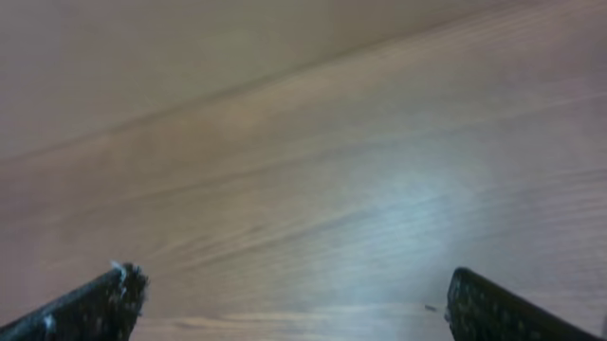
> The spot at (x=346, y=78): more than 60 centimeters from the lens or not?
nope
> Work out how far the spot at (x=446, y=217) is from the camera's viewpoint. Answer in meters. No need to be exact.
Roughly 0.38 meters.
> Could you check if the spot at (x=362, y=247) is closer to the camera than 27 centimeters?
nope
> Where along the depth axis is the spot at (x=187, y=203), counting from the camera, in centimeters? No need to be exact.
I'd estimate 53 centimeters.
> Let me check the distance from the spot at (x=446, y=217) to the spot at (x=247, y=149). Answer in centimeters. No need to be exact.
The distance is about 32 centimeters.
